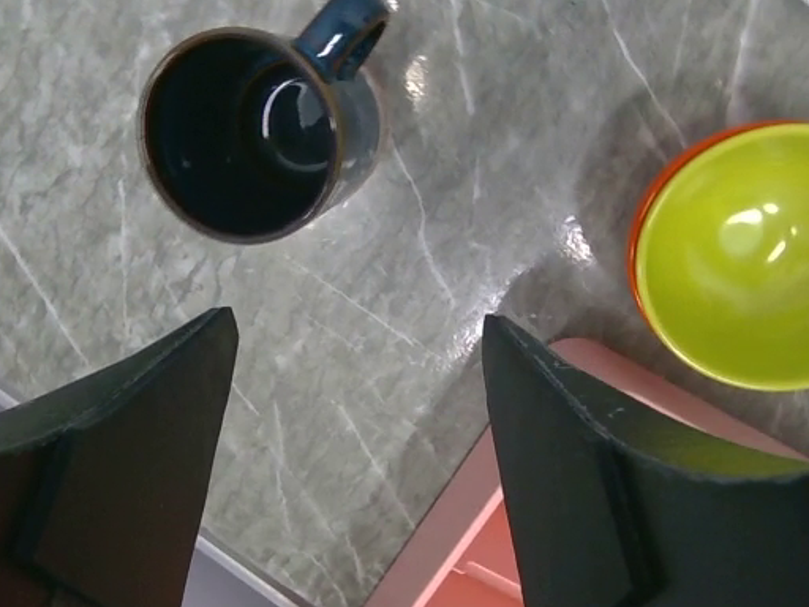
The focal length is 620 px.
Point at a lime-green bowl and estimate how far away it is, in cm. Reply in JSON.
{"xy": [760, 266], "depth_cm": 28.9}
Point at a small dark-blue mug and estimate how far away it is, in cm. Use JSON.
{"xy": [263, 130], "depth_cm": 26.6}
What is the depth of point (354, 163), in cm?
20.5
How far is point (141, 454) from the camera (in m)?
0.094
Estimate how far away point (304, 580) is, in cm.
40.8
